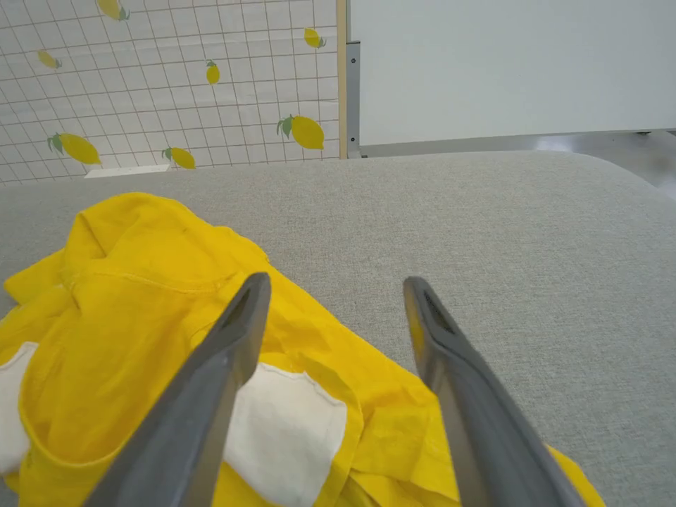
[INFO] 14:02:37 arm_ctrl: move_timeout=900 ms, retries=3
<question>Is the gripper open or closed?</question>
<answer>Open</answer>
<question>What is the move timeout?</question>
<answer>900 ms</answer>
<question>Which object has the greater depth, the spot at pixel (x=375, y=165) or the garment at (x=141, y=282)?</question>
<answer>The spot at pixel (x=375, y=165)</answer>
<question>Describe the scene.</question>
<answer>A crumpled yellow cloth item with white patches lies on a grey surface, with two dark gripper fingers in front of it. Behind the surface, a white grid-patterned panel with lemon pictures stands on the left and a plain white panel on the right.</answer>
